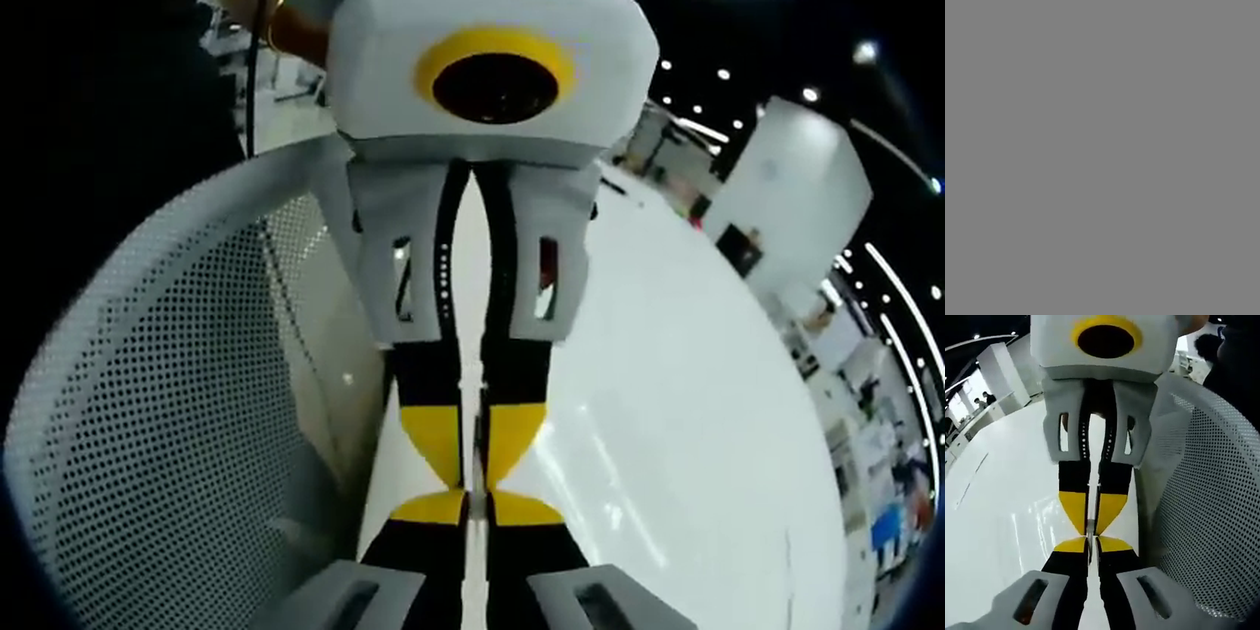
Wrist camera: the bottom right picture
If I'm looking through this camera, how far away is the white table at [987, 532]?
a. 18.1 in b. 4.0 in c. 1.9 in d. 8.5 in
d
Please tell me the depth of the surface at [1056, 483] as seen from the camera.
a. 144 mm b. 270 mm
b
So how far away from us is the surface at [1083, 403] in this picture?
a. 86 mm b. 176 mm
a
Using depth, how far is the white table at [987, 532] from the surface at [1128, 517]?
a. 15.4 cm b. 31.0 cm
b
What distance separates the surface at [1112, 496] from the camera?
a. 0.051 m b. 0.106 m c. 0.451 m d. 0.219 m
b
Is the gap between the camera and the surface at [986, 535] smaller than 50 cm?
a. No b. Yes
b
